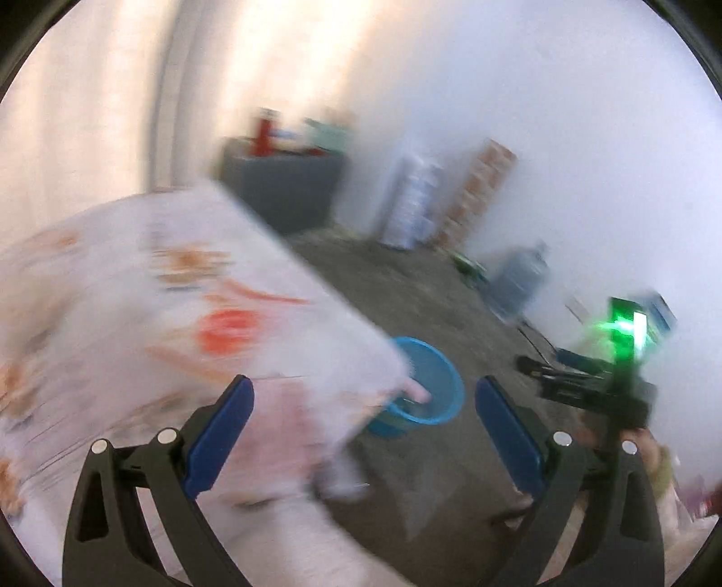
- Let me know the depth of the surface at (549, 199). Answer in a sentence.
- Looking through the camera, the surface at (549, 199) is about 116.0 centimeters away.
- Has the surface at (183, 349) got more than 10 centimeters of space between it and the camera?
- Yes.
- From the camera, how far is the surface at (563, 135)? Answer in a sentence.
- In camera coordinates, the surface at (563, 135) has a depth of 95.7 centimeters.
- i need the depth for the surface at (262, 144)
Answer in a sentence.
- From the lens, the surface at (262, 144) is about 87.0 centimeters away.
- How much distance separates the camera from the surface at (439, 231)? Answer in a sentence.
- From the lens, the surface at (439, 231) is about 155.5 centimeters away.
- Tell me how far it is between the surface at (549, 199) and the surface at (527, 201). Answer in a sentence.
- The 3D distance between the surface at (549, 199) and the surface at (527, 201) comes to 13.3 centimeters.
